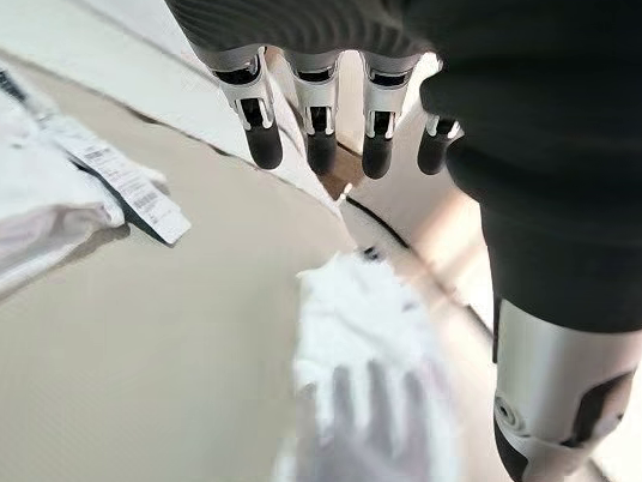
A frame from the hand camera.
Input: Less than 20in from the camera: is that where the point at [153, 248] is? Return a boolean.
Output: True
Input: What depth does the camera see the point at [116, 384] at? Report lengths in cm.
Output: 18.7cm
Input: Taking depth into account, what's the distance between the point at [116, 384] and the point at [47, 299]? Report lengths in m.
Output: 0.057m
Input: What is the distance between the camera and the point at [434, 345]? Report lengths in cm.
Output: 25.1cm
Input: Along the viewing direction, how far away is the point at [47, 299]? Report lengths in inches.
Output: 7.7in
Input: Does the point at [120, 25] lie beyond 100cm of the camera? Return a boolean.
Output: False
